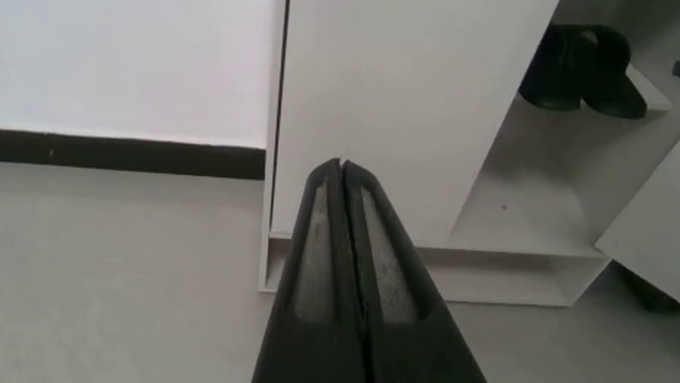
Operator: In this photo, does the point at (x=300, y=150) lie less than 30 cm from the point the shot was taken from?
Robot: no
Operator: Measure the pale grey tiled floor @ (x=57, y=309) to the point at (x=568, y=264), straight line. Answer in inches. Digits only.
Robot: 33.6
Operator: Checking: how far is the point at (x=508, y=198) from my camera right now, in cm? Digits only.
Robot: 80.3
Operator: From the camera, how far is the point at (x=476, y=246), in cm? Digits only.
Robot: 73.0
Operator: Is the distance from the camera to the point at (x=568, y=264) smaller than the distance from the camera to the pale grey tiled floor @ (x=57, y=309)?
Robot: no
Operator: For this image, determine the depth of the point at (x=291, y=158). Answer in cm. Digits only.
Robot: 57.2
